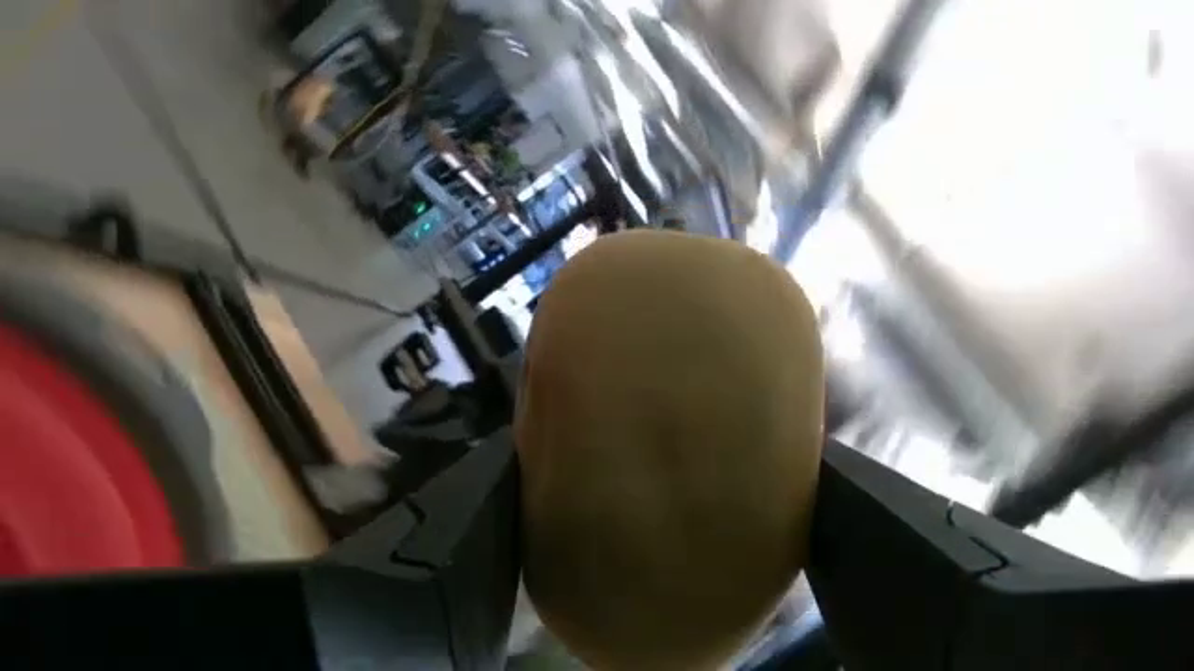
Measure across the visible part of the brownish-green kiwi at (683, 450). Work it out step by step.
True size ≈ 4.5 cm
Edges: (517, 450), (821, 450)
Size in the image = 821 - 517 = 304 px
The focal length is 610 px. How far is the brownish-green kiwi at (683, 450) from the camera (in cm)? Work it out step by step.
Depth = focal length * true size / size in the image = 610 * 4.5 / 304 = 9.0 cm
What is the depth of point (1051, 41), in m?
2.191
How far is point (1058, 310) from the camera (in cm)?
269.1
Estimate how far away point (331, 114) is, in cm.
461.3
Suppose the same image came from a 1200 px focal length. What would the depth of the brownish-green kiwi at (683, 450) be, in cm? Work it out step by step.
Depth = focal length * true size / size in the image = 1200 * 4.5 / 304 = 17.8 cm
